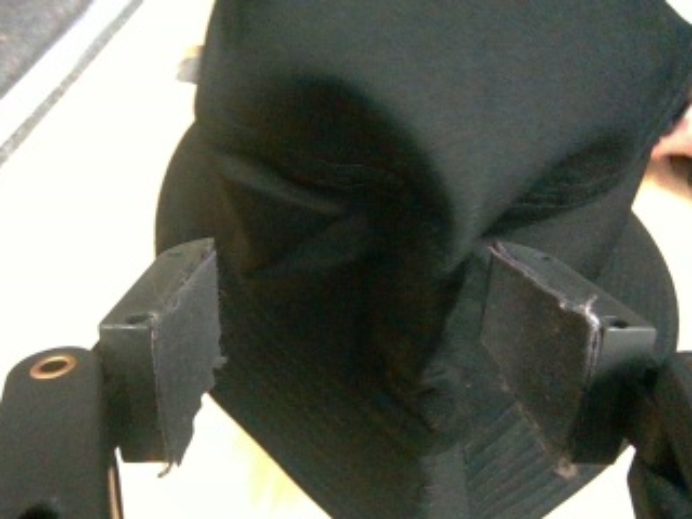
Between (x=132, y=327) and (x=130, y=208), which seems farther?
(x=130, y=208)

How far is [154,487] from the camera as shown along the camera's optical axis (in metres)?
0.329

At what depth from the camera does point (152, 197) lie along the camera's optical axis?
40.2 centimetres

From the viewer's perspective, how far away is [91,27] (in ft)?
3.720

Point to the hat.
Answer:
(392, 139)

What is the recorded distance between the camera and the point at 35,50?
114.9cm

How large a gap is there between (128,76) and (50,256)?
189 millimetres

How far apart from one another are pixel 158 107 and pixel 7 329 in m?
0.235

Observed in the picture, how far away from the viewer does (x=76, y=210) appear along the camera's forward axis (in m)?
0.394

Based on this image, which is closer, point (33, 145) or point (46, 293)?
point (46, 293)

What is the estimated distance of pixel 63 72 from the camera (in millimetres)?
1112

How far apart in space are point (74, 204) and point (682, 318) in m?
0.531

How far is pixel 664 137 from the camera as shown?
0.401 metres

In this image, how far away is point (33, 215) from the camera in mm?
390

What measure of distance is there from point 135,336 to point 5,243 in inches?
16.08

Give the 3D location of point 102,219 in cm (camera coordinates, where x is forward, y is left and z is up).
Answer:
(39.2, 21.2, 3.5)

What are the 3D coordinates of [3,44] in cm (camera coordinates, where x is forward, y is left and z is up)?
(115.3, 89.7, 56.4)

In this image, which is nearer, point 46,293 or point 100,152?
point 46,293
